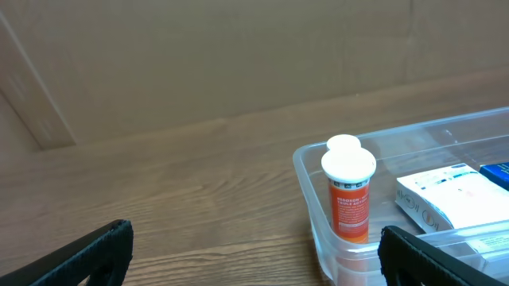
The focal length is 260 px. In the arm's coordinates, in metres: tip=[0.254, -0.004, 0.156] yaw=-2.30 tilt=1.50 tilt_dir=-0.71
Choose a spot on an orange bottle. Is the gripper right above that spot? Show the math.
Orange bottle: at (348, 198)
Spot straight below the gripper: below the picture
Gap right in the picture ≈ 0.054 m
Gap up in the picture ≈ 0.062 m
Picture right, in the arm's axes = (cos(yaw), sin(yaw)) = (cos(-2.30), sin(-2.30)) = (-0.666, -0.746)
Picture up, in the arm's axes = (-sin(yaw), cos(yaw)) = (0.746, -0.666)
Move = gap right * picture right + gap up * picture up = 0.054 * (-0.666, -0.746) + 0.062 * (0.746, -0.666) = (0.010, -0.082) m
New position = tip + move = (0.254, -0.004) + (0.010, -0.082) = (0.264, -0.086) m
Distance to move = sqrt(0.010^2 + (-0.082)^2) = 0.083 m
Lined up (within 0.02 m)? 0.083 >= 0.02, so no
